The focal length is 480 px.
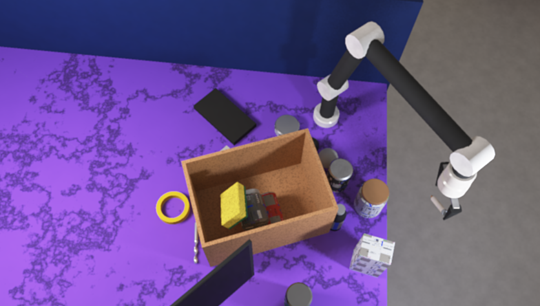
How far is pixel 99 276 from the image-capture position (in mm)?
1442

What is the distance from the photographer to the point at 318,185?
1.44 metres

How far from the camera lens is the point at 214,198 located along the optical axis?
155.3cm

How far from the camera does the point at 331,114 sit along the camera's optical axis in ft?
5.35

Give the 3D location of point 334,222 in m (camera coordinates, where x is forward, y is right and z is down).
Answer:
(1.438, 0.193, 0.206)

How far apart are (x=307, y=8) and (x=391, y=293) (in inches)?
54.51

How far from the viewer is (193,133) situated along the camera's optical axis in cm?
166.0

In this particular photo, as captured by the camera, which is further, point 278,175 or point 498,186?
point 498,186

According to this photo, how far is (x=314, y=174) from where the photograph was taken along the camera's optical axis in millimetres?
1453

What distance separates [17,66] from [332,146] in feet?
3.89

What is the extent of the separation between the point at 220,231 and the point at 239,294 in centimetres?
20.2

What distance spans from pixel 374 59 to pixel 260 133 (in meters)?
0.57

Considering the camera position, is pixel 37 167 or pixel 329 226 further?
pixel 37 167

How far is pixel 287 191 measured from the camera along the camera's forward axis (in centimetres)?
156.7

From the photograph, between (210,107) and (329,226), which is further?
(210,107)

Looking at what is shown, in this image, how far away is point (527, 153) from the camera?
2.53m

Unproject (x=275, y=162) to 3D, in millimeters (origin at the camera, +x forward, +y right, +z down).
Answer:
(1546, 18, 31)
